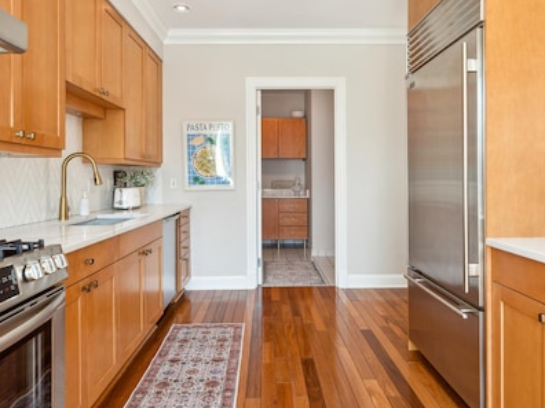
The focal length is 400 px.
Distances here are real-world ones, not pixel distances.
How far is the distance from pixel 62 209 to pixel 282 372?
172 centimetres

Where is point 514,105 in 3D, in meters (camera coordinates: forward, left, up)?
(1.66, -1.06, 0.44)

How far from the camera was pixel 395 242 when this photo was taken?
163 inches

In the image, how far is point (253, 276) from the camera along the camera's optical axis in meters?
4.22

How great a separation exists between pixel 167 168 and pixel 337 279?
213 centimetres

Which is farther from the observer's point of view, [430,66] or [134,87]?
[134,87]

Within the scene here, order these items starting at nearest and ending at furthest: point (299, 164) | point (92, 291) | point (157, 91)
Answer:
point (92, 291)
point (157, 91)
point (299, 164)

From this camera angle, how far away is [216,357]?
2.65m

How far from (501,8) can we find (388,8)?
6.60 feet

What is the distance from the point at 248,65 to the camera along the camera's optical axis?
161 inches

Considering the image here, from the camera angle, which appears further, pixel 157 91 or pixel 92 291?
pixel 157 91

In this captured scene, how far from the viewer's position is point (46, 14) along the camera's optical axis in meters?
1.99

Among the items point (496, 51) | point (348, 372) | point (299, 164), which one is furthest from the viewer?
point (299, 164)

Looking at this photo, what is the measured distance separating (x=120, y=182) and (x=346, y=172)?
2.21 m

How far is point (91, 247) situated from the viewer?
1938mm

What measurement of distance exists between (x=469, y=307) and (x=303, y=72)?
2978mm

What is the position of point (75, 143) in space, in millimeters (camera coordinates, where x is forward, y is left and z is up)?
(3088, 1477, 465)

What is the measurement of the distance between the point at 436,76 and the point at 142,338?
242cm

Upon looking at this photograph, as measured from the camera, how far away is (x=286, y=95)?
7.29 meters

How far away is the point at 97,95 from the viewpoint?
8.64 ft

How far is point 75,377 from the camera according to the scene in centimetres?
178

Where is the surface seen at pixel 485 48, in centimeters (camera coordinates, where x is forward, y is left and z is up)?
(165, -93, 68)

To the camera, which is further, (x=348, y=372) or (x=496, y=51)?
(x=348, y=372)
